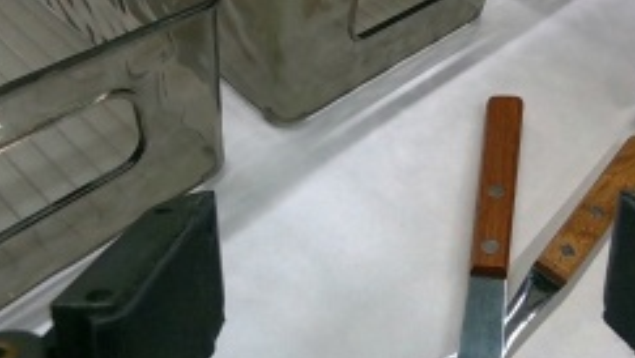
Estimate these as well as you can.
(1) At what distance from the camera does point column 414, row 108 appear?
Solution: 259mm
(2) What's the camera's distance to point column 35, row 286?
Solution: 185mm
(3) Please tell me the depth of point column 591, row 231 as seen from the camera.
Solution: 205mm
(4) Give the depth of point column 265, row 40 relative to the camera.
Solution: 215mm
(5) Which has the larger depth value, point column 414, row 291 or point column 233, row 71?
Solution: point column 233, row 71
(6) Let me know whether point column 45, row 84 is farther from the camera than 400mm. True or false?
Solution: false
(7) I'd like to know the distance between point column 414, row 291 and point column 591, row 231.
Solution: 73mm
